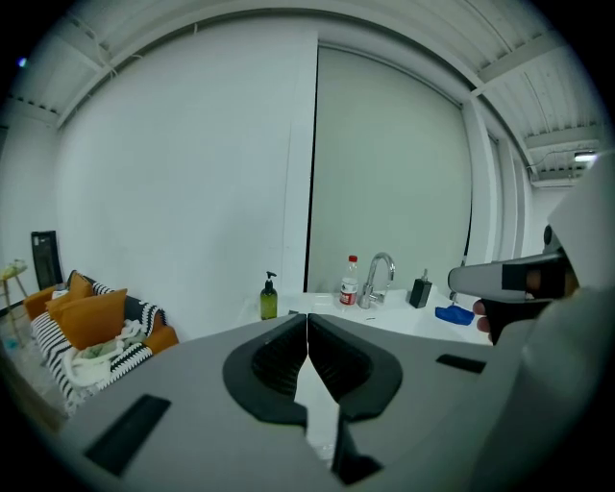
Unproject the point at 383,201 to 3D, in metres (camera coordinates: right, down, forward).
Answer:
(0.464, -0.262, 0.795)

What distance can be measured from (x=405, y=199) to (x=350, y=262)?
0.640m

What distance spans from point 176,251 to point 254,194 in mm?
488

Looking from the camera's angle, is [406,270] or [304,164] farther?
[406,270]

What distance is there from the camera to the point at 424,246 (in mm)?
882

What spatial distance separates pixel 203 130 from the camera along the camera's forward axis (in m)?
0.503

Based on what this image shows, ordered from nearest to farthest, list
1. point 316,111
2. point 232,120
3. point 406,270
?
point 232,120
point 316,111
point 406,270

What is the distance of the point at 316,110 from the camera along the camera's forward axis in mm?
681

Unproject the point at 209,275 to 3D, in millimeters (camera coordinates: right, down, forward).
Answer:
(-458, 145, 607)

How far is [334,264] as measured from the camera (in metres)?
0.812

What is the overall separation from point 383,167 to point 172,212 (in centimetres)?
118.5

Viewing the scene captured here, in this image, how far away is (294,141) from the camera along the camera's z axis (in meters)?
0.555

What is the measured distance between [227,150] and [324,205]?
0.544 metres

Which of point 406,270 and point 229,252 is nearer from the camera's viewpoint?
point 229,252

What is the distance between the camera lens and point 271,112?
1.725ft

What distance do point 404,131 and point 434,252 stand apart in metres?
0.920

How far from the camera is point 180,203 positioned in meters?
0.544

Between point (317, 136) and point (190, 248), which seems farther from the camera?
point (317, 136)

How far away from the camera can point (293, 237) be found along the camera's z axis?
60.9cm

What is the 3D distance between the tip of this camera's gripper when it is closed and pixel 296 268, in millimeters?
522

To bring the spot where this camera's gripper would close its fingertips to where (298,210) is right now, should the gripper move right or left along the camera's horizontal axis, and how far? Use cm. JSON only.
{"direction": "left", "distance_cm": 4.3}

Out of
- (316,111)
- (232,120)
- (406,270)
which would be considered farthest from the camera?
(406,270)

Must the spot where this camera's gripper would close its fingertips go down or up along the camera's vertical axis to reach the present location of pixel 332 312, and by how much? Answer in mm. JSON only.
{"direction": "down", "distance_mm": 231}

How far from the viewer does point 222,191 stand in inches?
22.01

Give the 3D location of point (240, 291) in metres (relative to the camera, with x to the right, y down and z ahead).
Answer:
(-0.310, 0.221, 0.631)

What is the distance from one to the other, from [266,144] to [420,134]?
1.118m

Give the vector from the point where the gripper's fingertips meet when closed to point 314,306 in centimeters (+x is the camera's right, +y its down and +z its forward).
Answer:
(2.7, 21.5, 49.6)
